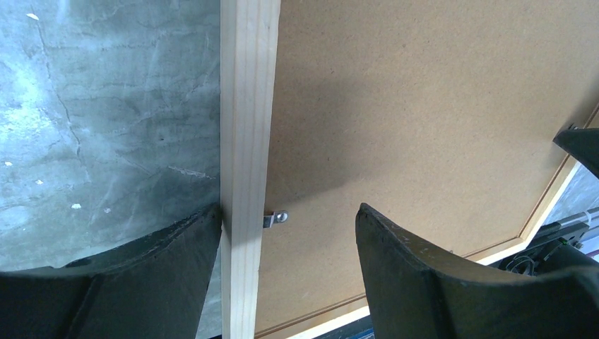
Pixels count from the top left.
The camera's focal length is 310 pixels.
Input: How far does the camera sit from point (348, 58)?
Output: 13.6 cm, roughly.
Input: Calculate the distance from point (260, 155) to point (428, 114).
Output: Close to 10.7 cm.
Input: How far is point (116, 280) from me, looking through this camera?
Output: Looks like 6.5 cm.
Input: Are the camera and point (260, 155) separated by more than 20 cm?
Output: nope
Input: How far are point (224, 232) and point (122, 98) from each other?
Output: It's about 7.4 cm.
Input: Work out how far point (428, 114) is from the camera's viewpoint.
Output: About 17.6 cm from the camera.
